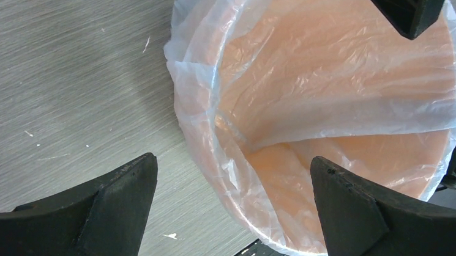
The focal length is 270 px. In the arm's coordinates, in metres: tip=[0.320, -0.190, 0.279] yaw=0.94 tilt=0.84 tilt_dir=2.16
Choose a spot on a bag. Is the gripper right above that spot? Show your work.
Bag: at (305, 83)
Spot straight below the gripper: (221, 151)
Offset right in the picture ≈ 0.143 m
Offset up in the picture ≈ 0.054 m
Picture right, in the arm's axes = (cos(yaw), sin(yaw)) = (cos(0.94), sin(0.94)) = (0.590, 0.808)
Picture up, in the arm's axes = (-sin(yaw), cos(yaw)) = (-0.808, 0.590)
Move = offset right × picture right + offset up × picture up = 0.143 × (0.590, 0.808) + 0.054 × (-0.808, 0.590) = (0.041, 0.147) m
Goal = tip + move = (0.320, -0.190) + (0.041, 0.147) = (0.361, -0.043) m
Length of the move = √(0.041² + 0.147²) = 0.153 m
Lined up (within 0.02 m)? 0.153 ≥ 0.02, so no
